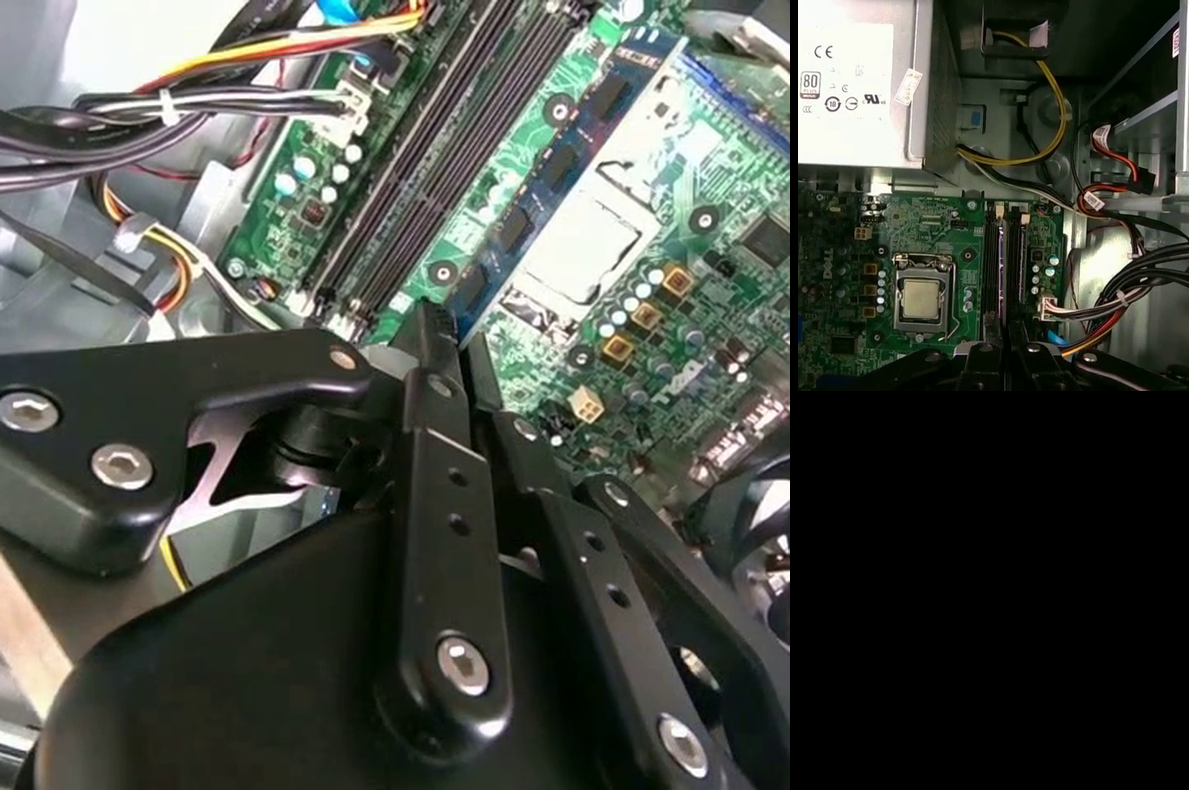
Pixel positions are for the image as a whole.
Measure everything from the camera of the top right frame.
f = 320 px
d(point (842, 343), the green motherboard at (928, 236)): 12cm
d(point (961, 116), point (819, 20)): 15cm
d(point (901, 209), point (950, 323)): 11cm
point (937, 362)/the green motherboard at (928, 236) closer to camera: Point (937, 362)
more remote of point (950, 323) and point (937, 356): Point (950, 323)
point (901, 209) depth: 28cm
